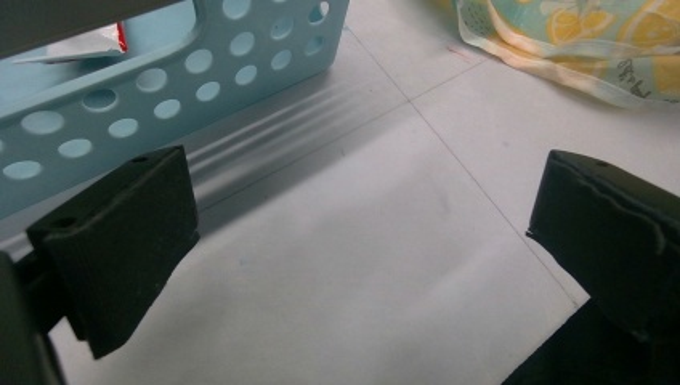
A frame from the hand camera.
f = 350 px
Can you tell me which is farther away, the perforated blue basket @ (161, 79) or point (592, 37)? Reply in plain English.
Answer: Point (592, 37).
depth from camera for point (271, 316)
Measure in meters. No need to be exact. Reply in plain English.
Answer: It's about 0.12 meters away.
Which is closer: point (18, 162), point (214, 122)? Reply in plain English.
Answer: Point (18, 162) is closer.
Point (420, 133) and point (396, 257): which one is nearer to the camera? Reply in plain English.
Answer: Point (396, 257) sits closer.
